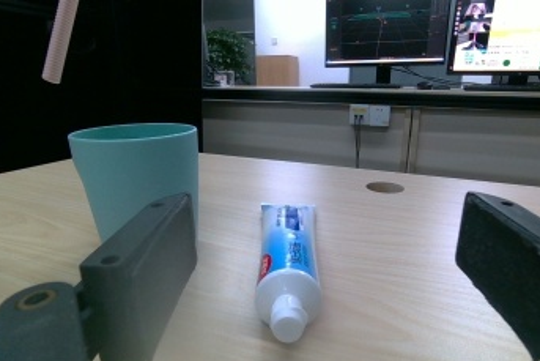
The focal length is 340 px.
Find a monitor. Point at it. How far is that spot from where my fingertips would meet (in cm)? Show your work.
Where the fingertips would meet: pixel (324, 208), depth ~ 11.2 cm
Monitor: pixel (384, 33), depth ~ 165.6 cm
Ahead = object depth - fingertip depth = 165.6 - 11.2 = 154.4 cm
Right of the fingertips ~ 41.8 cm
Down from the fingertips ~ -75.8 cm
Distance = sqrt(ahead**2 + right**2 + down**2) = sqrt(154.4**2 + 41.8**2 + (-75.8)**2) = 177.0 cm
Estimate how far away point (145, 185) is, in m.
0.221
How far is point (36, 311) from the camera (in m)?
0.056
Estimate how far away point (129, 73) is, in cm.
130.7
